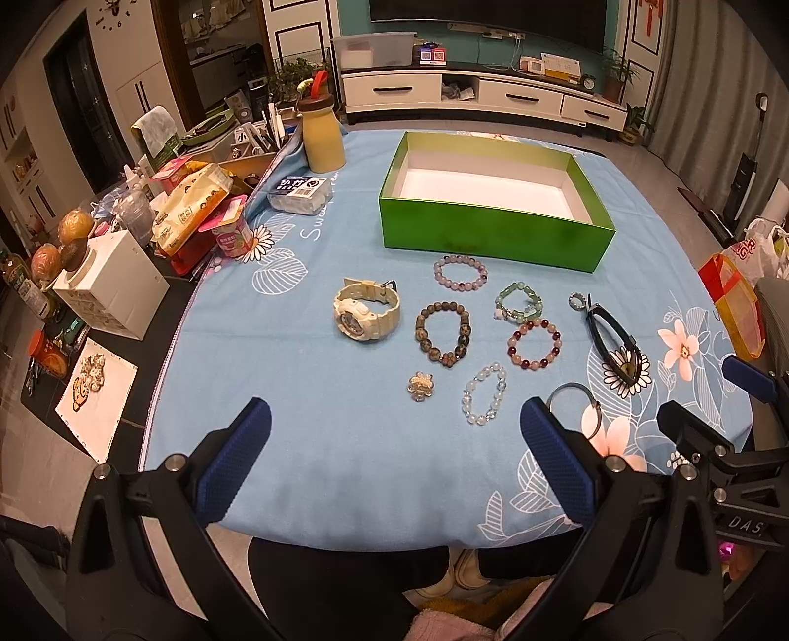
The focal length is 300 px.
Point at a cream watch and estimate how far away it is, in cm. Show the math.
Location: (365, 313)
Edge pixels: (334, 307), (400, 314)
Size in pixels = √((400 - 334)² + (314 - 307)²) = 66 px
Actual size ≈ 6.1 cm
Distance from the camera = focal length · actual size / size in pixels = 300 · 6.1 / 66 = 27.7 cm
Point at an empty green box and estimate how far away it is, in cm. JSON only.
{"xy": [493, 236], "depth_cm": 32.0}
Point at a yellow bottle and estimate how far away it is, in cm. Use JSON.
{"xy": [323, 132], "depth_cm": 43.6}
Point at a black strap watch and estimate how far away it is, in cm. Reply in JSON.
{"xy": [612, 339], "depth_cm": 27.3}
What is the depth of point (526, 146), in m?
0.39
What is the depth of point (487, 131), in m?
1.59
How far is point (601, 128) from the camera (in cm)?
161.1
